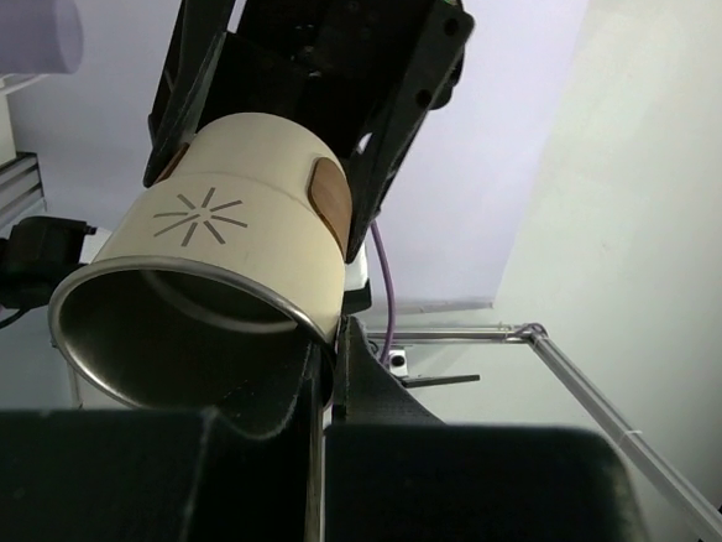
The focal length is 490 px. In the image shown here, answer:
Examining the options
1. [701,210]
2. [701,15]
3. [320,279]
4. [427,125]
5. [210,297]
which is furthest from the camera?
[701,210]

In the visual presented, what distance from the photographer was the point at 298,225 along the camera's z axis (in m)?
0.133

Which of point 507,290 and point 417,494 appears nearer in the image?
point 417,494

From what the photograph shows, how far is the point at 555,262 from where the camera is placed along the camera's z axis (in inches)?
44.64

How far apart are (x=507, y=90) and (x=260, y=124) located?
2.673 feet

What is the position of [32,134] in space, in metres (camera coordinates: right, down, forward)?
(-0.485, -0.202, 0.698)

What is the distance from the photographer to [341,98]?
22.9 centimetres

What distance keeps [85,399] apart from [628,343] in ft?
4.388

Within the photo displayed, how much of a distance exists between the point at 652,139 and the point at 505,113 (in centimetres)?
38.7

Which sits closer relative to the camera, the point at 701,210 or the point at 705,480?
the point at 701,210

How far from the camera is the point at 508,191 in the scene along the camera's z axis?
3.196 ft

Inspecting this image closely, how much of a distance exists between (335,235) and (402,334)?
0.855 meters

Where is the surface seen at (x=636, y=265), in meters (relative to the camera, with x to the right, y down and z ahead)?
(0.678, -0.014, 1.193)

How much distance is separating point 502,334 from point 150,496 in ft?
3.440

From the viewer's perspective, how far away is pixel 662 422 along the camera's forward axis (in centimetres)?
153.2

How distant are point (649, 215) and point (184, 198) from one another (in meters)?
1.239

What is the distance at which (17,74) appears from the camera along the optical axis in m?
0.396

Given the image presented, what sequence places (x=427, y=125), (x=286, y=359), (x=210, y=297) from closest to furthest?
1. (x=286, y=359)
2. (x=210, y=297)
3. (x=427, y=125)

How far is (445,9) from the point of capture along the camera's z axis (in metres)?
0.201

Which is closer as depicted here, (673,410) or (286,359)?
(286,359)

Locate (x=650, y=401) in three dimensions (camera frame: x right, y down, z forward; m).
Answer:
(0.876, 0.394, 1.465)

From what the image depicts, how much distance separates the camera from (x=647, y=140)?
1031 millimetres

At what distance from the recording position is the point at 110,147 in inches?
28.75
